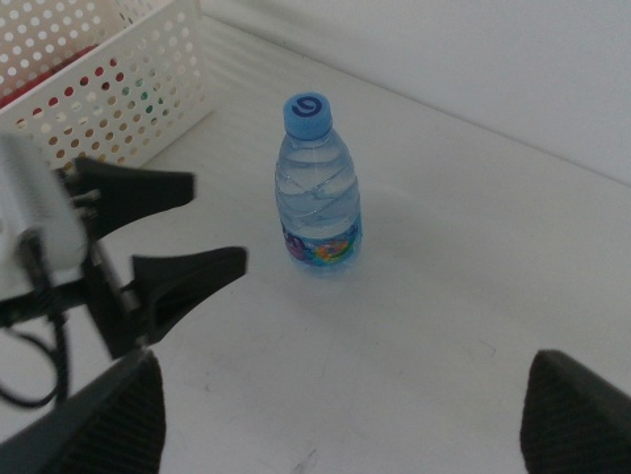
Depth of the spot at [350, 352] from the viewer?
About 0.46 meters.
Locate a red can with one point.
I can't spot any red can.
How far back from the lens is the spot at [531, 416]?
Somewhere near 0.11 meters.
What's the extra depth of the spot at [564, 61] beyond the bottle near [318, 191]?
Roughly 0.08 meters.
